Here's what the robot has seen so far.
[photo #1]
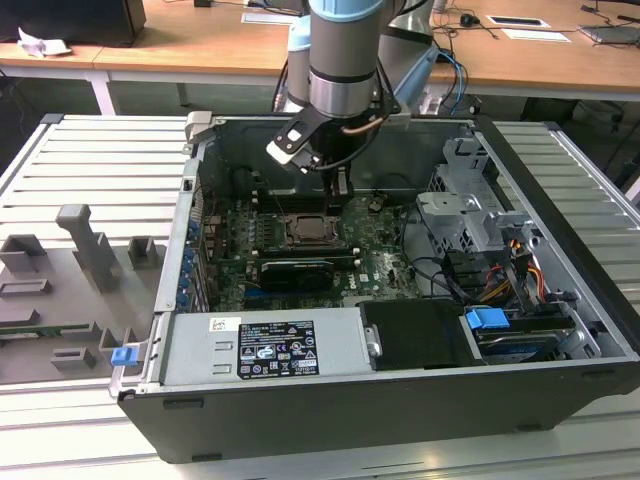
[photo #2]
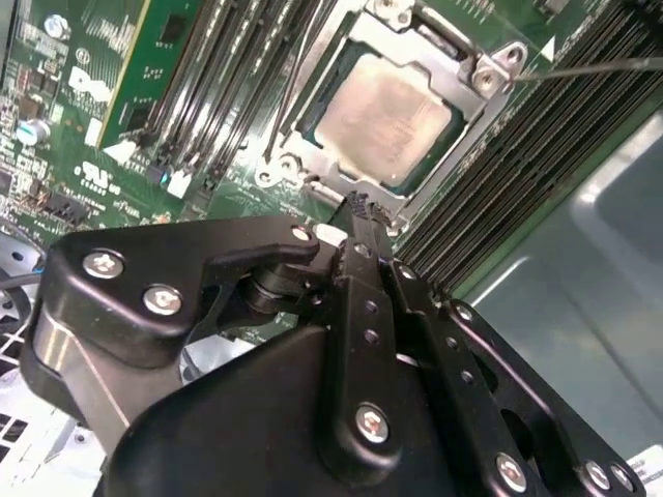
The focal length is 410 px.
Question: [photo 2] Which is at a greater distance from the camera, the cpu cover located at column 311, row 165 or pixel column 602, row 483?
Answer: The cpu cover located at column 311, row 165.

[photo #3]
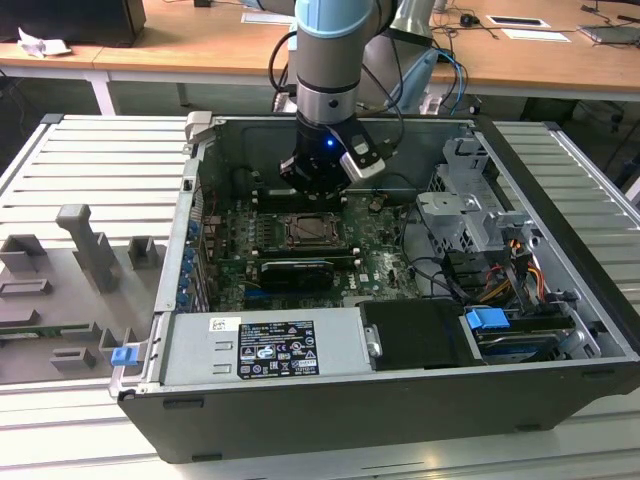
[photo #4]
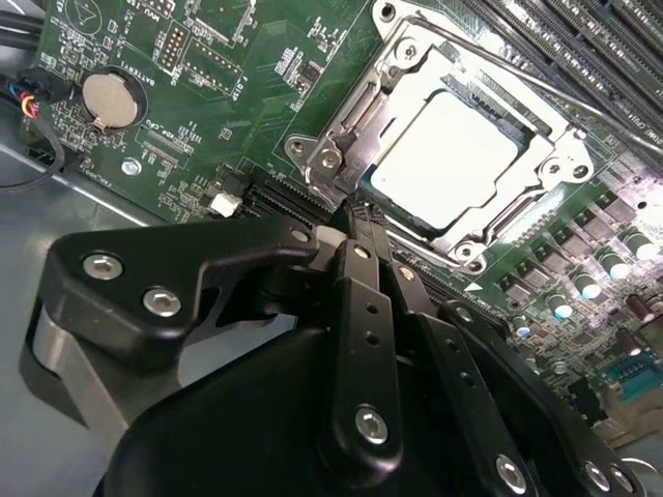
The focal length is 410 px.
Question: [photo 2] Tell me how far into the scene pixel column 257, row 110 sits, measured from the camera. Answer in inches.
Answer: Approximately 6 inches.

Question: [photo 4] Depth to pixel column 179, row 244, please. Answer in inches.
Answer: Approximately 3 inches.

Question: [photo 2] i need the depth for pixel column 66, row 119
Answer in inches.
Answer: Approximately 7 inches.

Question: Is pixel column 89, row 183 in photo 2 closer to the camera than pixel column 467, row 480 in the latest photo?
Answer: No.

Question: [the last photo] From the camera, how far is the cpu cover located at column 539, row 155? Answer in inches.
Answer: Approximately 6 inches.

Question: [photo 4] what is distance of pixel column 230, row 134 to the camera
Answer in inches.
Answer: Approximately 6 inches.

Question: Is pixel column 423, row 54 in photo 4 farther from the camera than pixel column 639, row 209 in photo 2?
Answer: No.

